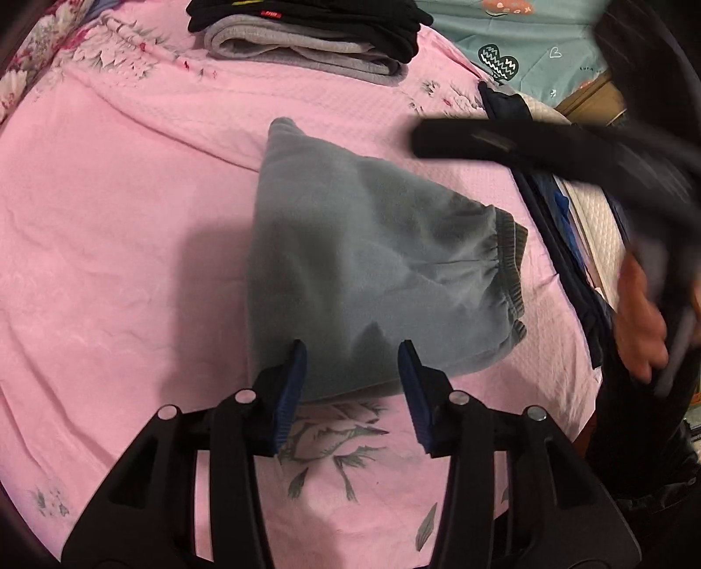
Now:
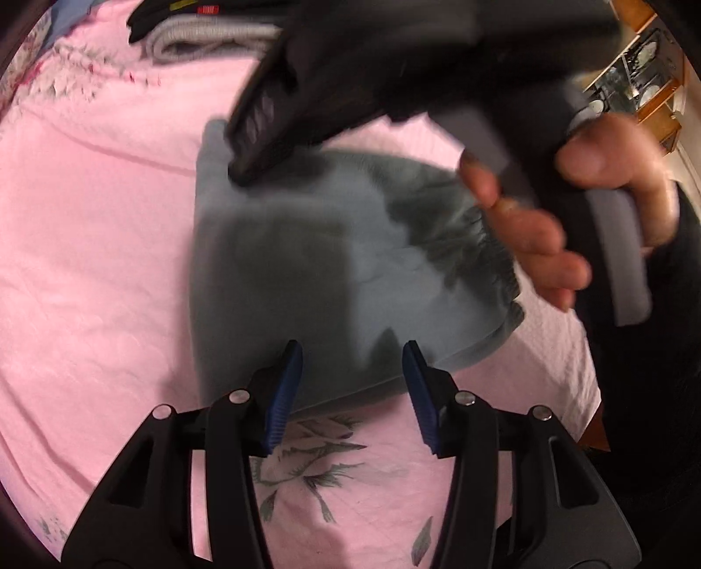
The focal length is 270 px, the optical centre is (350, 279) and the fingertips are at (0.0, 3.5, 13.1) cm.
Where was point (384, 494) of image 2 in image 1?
[400, 478]
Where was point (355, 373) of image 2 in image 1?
[379, 367]
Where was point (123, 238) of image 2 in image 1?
[176, 219]
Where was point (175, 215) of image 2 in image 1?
[233, 205]
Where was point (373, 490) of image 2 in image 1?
[391, 473]
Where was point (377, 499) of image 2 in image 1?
[393, 482]
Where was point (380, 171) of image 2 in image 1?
[422, 195]
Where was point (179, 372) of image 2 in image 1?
[225, 350]
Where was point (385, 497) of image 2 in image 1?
[401, 481]
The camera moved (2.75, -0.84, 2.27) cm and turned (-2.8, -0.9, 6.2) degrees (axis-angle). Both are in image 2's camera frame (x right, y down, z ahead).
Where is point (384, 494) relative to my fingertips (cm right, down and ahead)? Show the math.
In image 1: (400, 478)
Lens distortion: too large to triangulate
Estimated depth ~ 11.9 cm
Right of the camera ~ 2.0 cm
Down from the camera ~ 12.6 cm
Offset = (right, down, depth) - fingertips = (2.0, 12.6, 11.9) - (0.0, 3.5, 13.1) = (2.0, 9.1, -1.2) cm
Is that point where the fingertips would close? no
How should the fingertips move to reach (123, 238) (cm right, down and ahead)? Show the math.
In image 1: (176, 219)
Lens distortion: too large to triangulate
Estimated depth ~ 11.9 cm
Right of the camera ~ -13.7 cm
Down from the camera ~ -2.4 cm
Offset = (right, down, depth) - fingertips = (-13.7, -2.4, 11.9) - (0.0, 3.5, 13.1) = (-13.7, -5.9, -1.2) cm
Is that point where the fingertips would close? no
